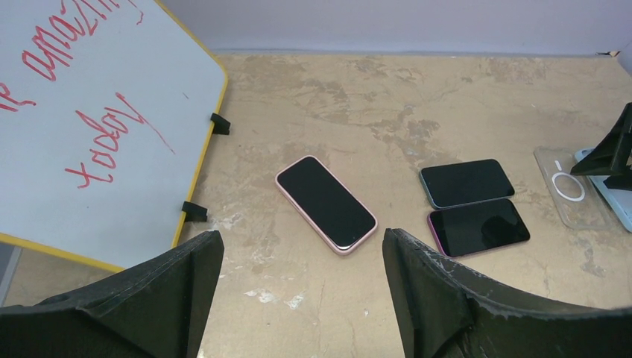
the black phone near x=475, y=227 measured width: 6.8cm
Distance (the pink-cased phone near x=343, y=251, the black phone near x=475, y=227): 19.9cm
